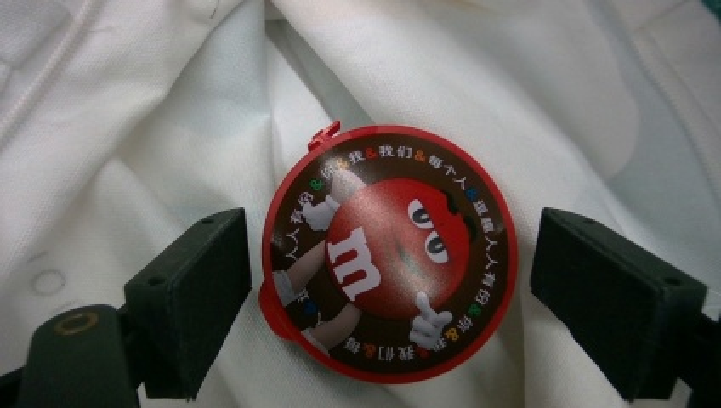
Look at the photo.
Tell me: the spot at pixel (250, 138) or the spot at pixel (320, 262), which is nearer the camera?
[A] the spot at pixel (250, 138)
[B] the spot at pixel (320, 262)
[B]
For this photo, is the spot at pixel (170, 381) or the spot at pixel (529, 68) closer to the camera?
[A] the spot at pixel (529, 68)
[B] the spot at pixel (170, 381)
[B]
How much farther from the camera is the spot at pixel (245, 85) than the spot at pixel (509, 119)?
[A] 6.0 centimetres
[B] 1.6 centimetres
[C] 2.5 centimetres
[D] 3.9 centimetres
[D]
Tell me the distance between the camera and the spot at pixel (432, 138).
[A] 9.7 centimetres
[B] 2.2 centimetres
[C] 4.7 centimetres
[A]
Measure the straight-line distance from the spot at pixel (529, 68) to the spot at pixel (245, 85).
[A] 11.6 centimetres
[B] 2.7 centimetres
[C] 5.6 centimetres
[A]
